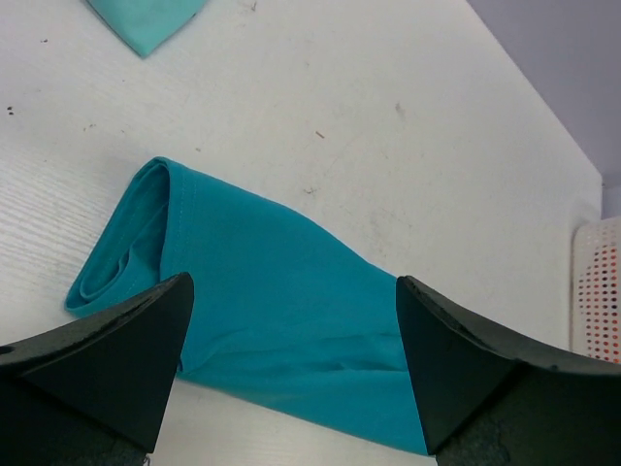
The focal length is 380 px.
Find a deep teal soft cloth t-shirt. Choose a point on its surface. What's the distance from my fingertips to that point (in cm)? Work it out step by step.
Where the fingertips would meet: at (295, 281), depth ~ 14.9 cm
Deep teal soft cloth t-shirt: at (294, 329), depth ~ 30.3 cm
Ahead = object depth - fingertip depth = 30.3 - 14.9 = 15.4 cm
Right of the fingertips ~ -0.6 cm
Down from the fingertips ~ 5.6 cm
Distance = sqrt(ahead**2 + right**2 + down**2) = sqrt(15.4**2 + (-0.6)**2 + 5.6**2) = 16.4 cm
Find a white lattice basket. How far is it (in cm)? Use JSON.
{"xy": [596, 335], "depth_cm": 60.0}
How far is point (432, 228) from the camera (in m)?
0.446
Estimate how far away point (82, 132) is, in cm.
24.2
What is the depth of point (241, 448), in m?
0.282
